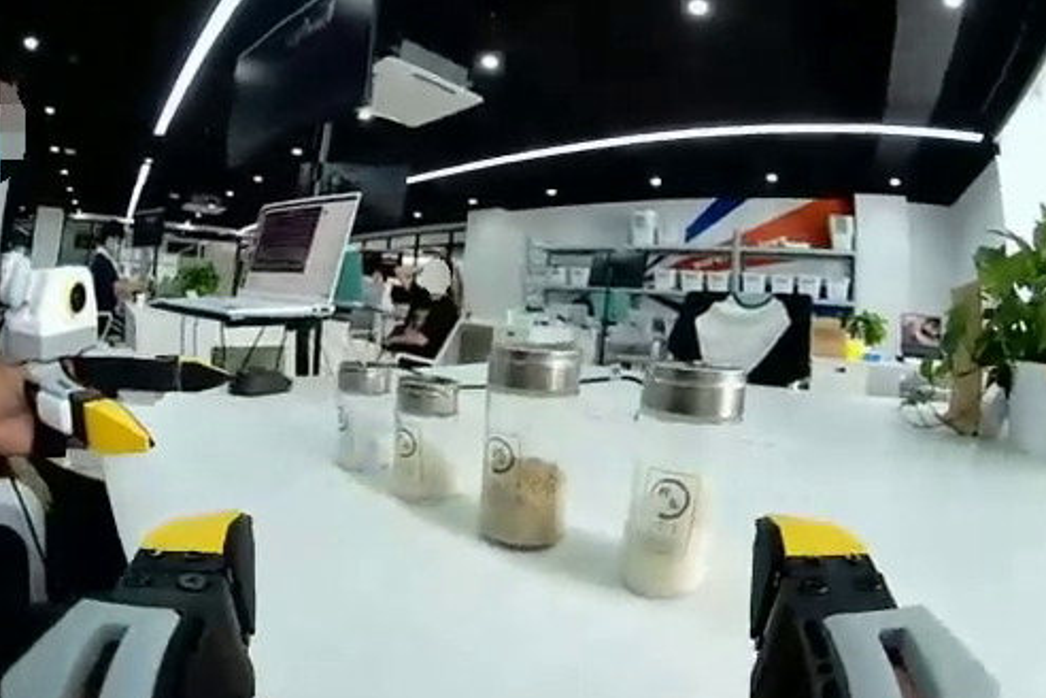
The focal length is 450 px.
Does nudging the lid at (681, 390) toward the right edge of the picture mean closing in on the laptop sideways? Answer in JSON.
=> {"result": "no"}
To get the laptop out of the picture by the shortest sideways route, do I slide it right or left? Answer in JSON.
=> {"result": "left"}
From a fixed spot the same distance from both, which of the lid or the seasoning bottle at (534, 379) would need more zoom to fill the frame? Answer in JSON.
=> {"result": "the lid"}
Two boxes are each made to snugly fit one item, the lid or the seasoning bottle at (534, 379). Which box is made for the lid, the smaller box or the bigger box? Answer in JSON.
=> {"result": "the smaller box"}
